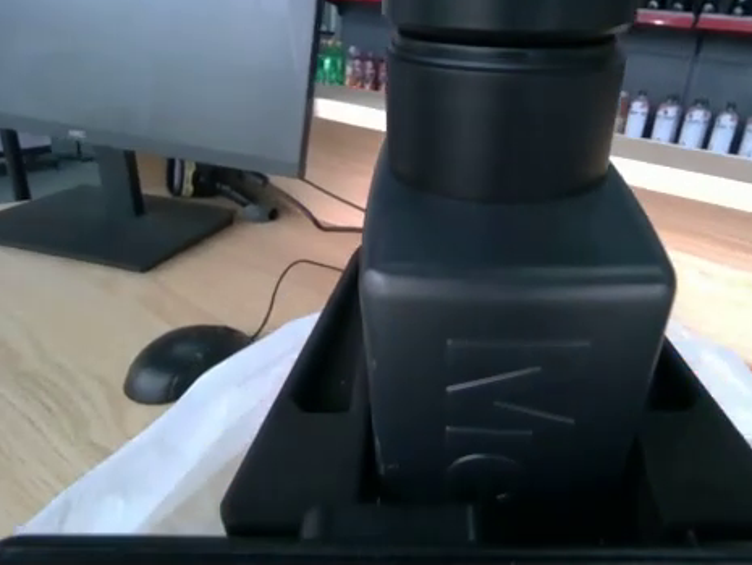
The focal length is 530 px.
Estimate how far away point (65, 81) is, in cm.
52.5
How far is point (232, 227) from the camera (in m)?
0.627
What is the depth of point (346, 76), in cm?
209.0
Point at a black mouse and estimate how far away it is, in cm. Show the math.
Location: (190, 348)
Endpoints: (130, 397), (222, 326)
Apparent span = √((222 − 130)² + (397 − 326)²) = 116 px
Real span ≈ 7.5 cm
Distance from the camera = focal length × real span ÷ apparent span = 530 × 7.5 ÷ 116 = 34.3 cm
